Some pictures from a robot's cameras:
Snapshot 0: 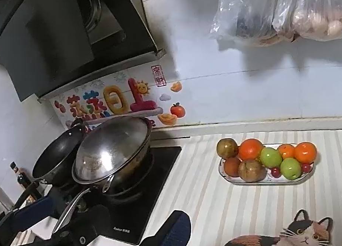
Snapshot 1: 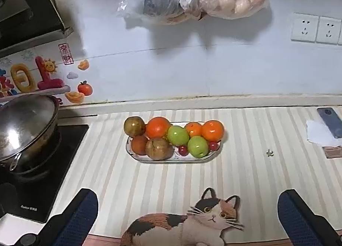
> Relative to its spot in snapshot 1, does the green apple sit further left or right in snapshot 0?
right
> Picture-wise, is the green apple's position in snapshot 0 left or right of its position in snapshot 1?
right
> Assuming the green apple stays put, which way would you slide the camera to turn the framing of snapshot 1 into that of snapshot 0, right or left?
left
